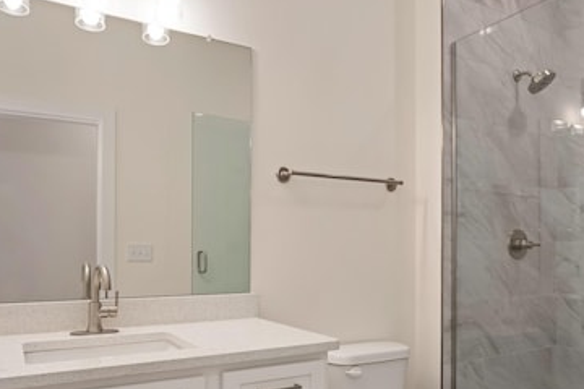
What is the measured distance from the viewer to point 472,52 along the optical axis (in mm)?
2357

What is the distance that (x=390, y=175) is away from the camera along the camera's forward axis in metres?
2.39

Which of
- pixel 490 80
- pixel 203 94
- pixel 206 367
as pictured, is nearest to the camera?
pixel 206 367

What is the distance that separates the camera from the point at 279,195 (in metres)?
2.06

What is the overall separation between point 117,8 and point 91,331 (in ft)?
3.55

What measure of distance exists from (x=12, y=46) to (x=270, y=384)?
1291 mm

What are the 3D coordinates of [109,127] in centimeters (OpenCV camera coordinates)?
(-62, -22, 175)

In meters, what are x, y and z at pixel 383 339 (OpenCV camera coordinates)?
(0.42, 0.67, 2.29)

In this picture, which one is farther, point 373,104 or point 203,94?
point 373,104

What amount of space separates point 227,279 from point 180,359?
0.69m

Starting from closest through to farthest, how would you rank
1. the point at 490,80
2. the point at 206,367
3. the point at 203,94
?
the point at 206,367 → the point at 203,94 → the point at 490,80

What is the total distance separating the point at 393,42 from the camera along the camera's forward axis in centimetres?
247

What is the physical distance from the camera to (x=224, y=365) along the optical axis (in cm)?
130

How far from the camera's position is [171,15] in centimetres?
183

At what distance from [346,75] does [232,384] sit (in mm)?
1470

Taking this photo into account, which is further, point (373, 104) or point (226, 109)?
point (373, 104)

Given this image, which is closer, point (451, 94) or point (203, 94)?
point (203, 94)

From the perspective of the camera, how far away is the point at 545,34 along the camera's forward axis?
2.20 m

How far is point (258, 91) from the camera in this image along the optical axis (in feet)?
6.73

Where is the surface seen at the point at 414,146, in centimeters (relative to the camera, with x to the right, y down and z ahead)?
(57, -22, 246)

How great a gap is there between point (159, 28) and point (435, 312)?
163 centimetres

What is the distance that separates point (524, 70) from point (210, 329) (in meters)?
1.69

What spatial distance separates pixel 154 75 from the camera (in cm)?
184
